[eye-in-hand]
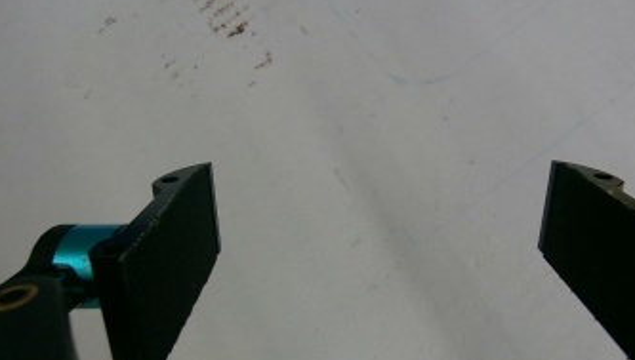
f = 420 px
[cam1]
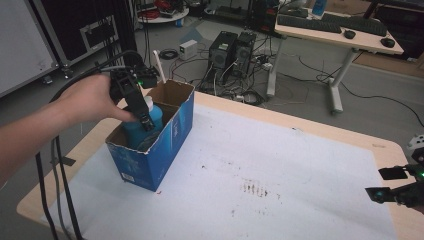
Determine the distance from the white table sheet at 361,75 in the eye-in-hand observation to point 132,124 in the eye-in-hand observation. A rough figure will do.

~6 inches

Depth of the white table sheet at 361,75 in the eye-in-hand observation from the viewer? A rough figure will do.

~11 inches

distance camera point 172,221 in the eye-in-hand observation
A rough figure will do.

~3 inches

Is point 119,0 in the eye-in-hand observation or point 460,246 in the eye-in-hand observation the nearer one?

point 460,246 in the eye-in-hand observation

